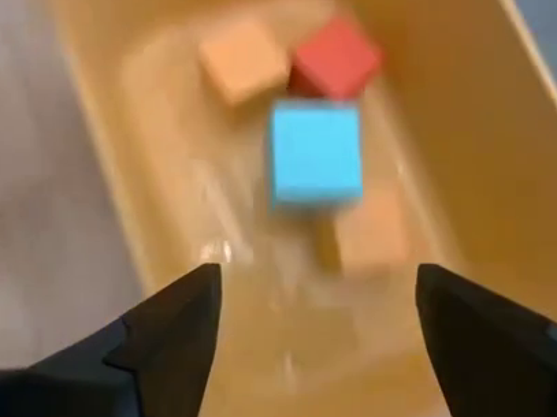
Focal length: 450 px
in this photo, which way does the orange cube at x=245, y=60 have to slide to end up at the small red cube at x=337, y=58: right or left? Right.
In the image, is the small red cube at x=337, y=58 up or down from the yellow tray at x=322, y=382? Up.
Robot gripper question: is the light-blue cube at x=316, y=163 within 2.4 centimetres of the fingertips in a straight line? No.
